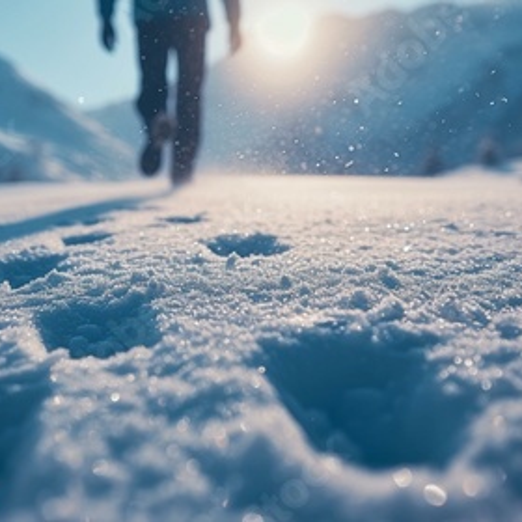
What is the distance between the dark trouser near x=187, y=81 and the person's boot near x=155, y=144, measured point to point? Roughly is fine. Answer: 0.3 m
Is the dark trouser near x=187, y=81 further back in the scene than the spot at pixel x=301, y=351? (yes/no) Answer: yes
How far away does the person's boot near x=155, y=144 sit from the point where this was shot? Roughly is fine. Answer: 3.1 m
